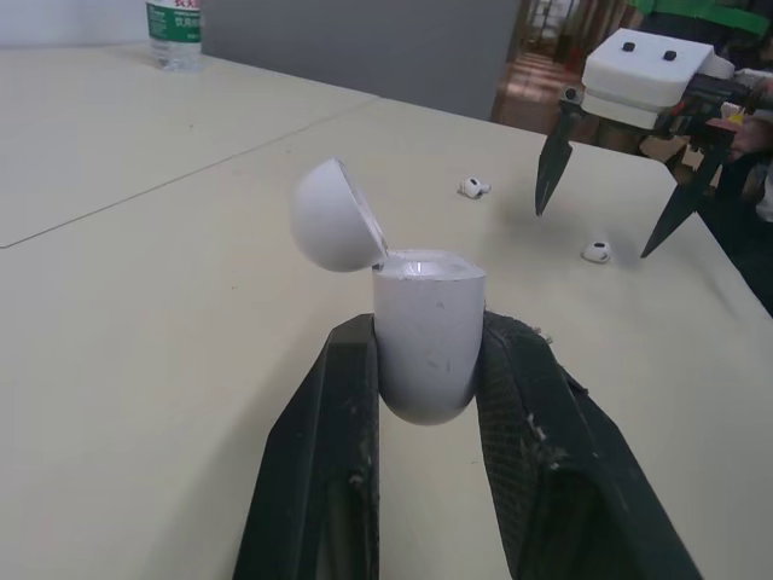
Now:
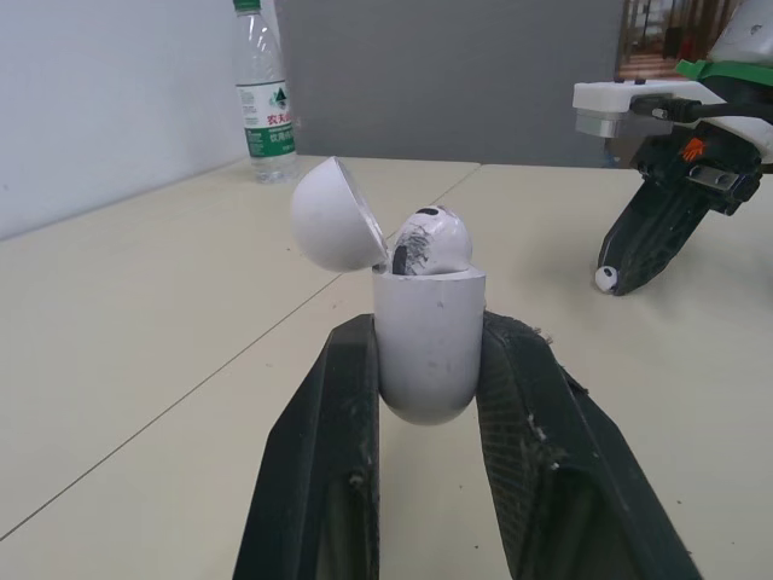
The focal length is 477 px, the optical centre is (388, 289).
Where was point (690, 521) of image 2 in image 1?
hidden
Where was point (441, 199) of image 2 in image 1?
[344, 116]
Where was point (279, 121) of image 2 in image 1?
[187, 5]
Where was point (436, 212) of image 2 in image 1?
moved
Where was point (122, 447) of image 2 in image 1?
[16, 245]
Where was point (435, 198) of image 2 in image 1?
[338, 114]
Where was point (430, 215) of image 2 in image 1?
moved
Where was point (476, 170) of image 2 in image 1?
[379, 101]
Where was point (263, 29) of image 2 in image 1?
out of view
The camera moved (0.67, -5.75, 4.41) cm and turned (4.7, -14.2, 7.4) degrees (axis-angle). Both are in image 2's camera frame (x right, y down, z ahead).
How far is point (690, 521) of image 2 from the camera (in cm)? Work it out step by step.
Same point in image 1: hidden, so can't triangulate
Estimated depth: about 16.9 cm
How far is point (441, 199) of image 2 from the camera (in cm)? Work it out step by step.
Same point in image 1: (344, 116)
Lens distortion: small
Corrected for the turn = (344, 116) rotated by (-4.7, 14.2, -7.4) degrees = (443, 158)
Disparity in y = 158 - 199 = -41 px
Pixels from centre = 158 - 289 = -131 px
Depth = (focal length * move down - pixels from centre * move ahead) / disparity = (477 * (-5.75) - (-131) * 4.41) / (-41) = (-2742.75 - (-577.71)) / (-41) = -2165.04 / (-41) = 52.8 cm
